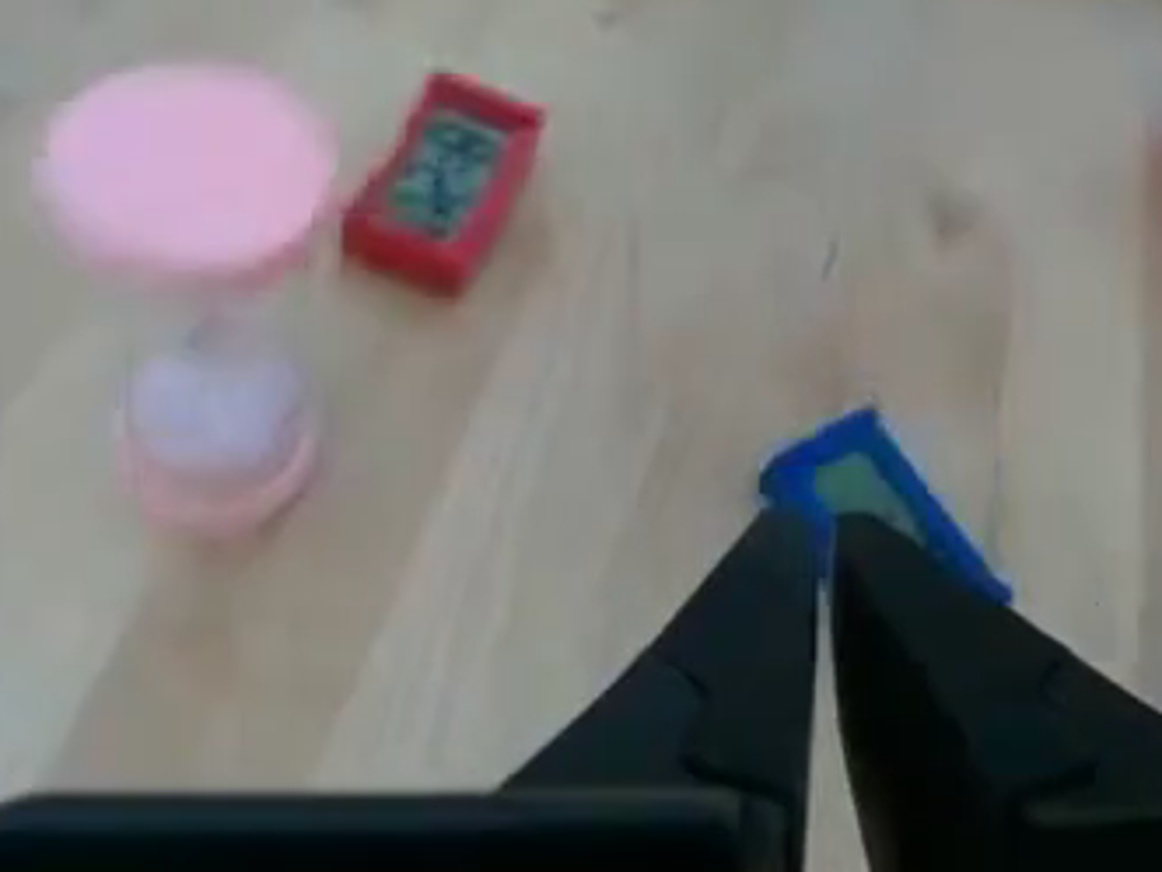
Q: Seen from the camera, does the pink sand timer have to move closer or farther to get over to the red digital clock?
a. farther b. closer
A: a
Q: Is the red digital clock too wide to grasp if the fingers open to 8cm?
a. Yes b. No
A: b
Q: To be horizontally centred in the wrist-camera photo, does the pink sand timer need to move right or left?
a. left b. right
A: b
